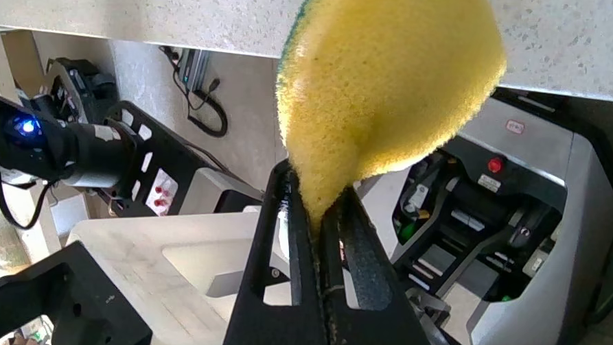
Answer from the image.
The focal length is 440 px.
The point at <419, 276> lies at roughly 36 in from the camera.
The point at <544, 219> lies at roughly 39 in from the camera.
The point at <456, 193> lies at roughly 40 in from the camera.
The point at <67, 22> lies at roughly 25 in from the camera.
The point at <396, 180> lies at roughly 42 in from the camera.
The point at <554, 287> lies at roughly 35 in from the camera.
